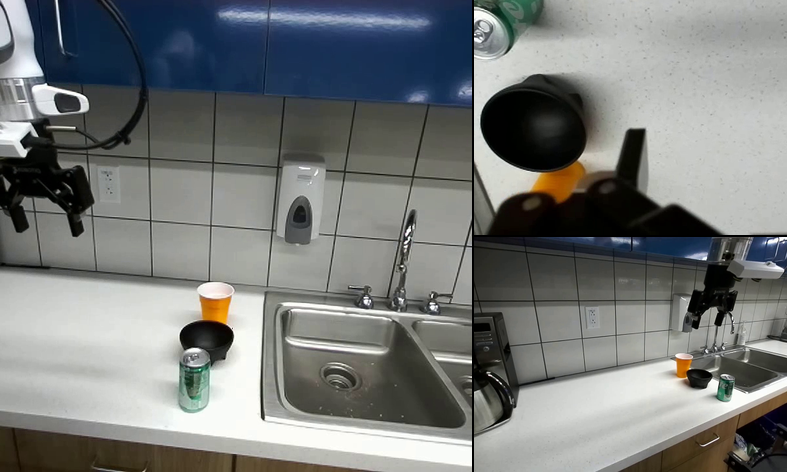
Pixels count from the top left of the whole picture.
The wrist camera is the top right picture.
Q: Camera distance of the speckled white desk at [771, 64]?
A: Depth: 49.9 centimeters.
Q: Who's farther from the camera here, point [529, 111] or point [768, 36]?
A: Point [529, 111] is the farther one.
Q: Pick the nearer of point [636, 73] and point [626, 200].
A: Looks like point [626, 200].
Q: Could you estimate how far point [522, 74] is from the camera?
A: It's 55.2 centimeters away.
Q: Estimate the distance between the camera and point [691, 152].
A: 59.1 centimeters from the camera.
Q: From where this photo was taken, how far away is point [607, 127]?
A: Somewhere near 58.4 centimeters.
